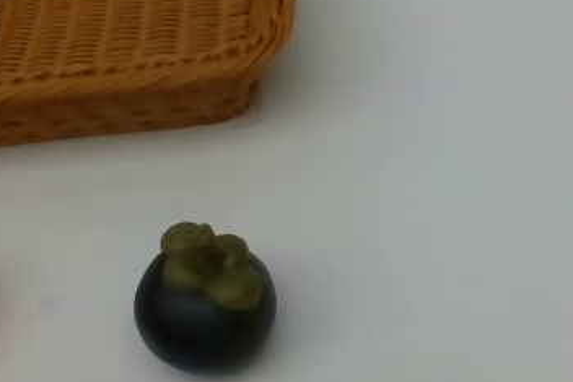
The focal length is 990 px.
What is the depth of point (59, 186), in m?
0.542
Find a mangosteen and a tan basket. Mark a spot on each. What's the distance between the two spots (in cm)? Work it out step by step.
Mangosteen: pixel (204, 308), depth: about 41.1 cm
Tan basket: pixel (121, 8), depth: about 66.4 cm
Offset across the image: about 17.9 cm
Depth offset = 66.4 - 41.1 = 25.3 cm
Total distance = sqrt(offset across the image^2 + depth offset^2) = sqrt(17.9^2 + 25.3^2) = 31.0 cm
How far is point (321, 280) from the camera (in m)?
0.474
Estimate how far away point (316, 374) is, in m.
0.438
